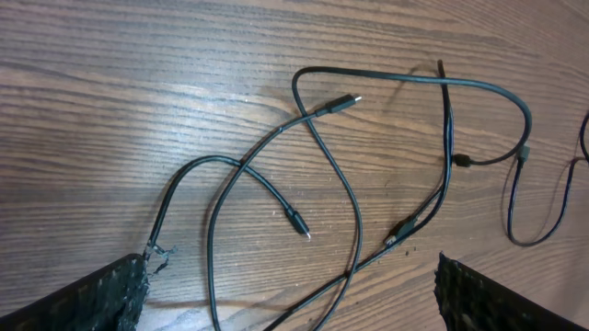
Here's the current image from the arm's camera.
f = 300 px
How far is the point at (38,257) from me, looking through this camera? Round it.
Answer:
0.18 metres
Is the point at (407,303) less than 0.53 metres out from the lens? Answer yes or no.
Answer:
Yes
